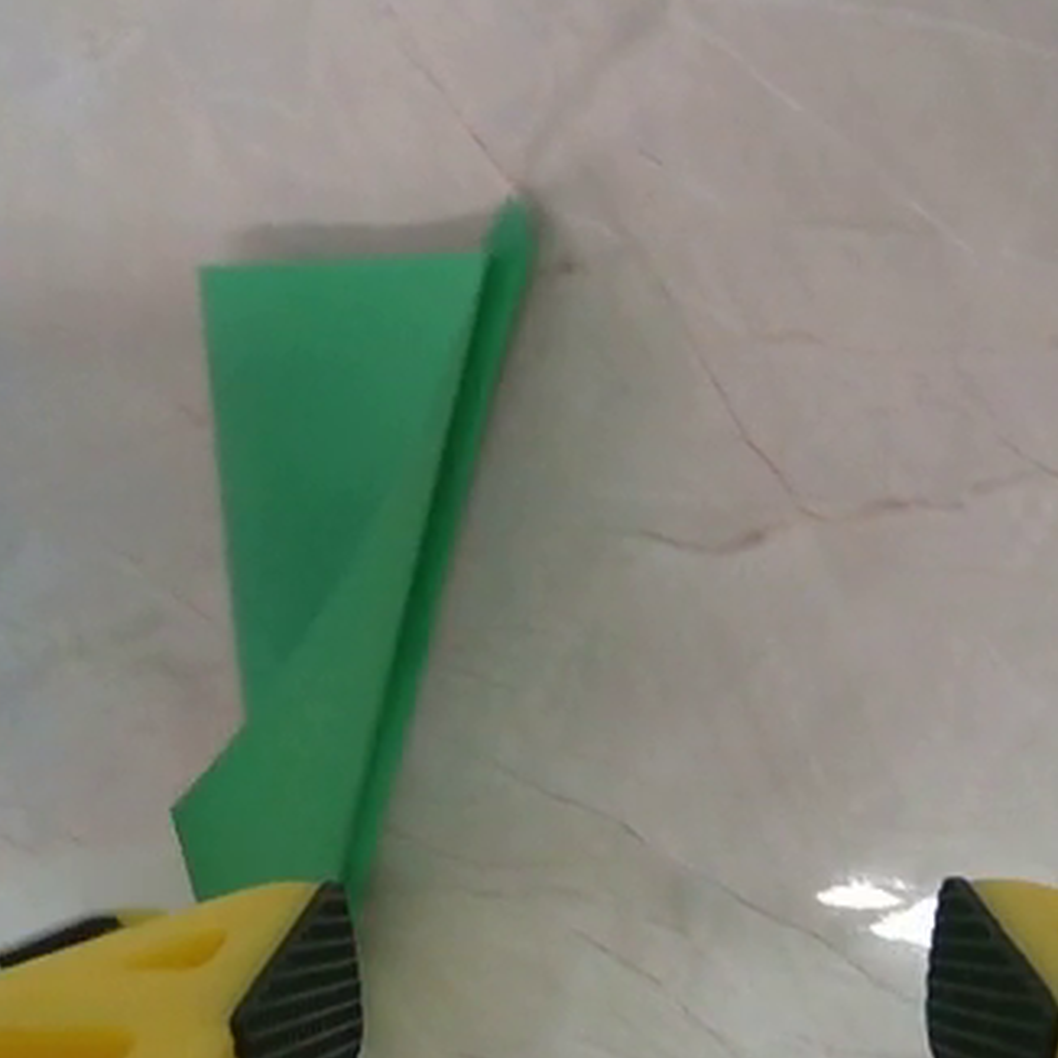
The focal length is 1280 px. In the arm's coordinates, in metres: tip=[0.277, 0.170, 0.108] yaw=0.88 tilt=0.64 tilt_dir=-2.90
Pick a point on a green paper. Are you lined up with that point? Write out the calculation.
Green paper: at (352, 365)
Where the gripper would land if it went straight down: (1007, 654)
Offset right in the image ≈ -0.121 m
Offset up in the image ≈ 0.040 m
Image right, in the arm's axes = (cos(yaw), sin(yaw)) = (cos(0.88), sin(0.88)) = (0.637, 0.771)
Image up, in the arm's axes = (-sin(yaw), cos(yaw)) = (-0.771, 0.637)
Move = offset right * image right + offset up * image up = -0.121 * (0.637, 0.771) + 0.040 * (-0.771, 0.637) = (-0.108, -0.068) m
New position = tip + move = (0.277, 0.170) + (-0.108, -0.068) = (0.169, 0.102) m
Distance to move = sqrt((-0.108)^2 + (-0.068)^2) = 0.128 m
Lined up (within 0.02 m)? 0.128 >= 0.02, so no
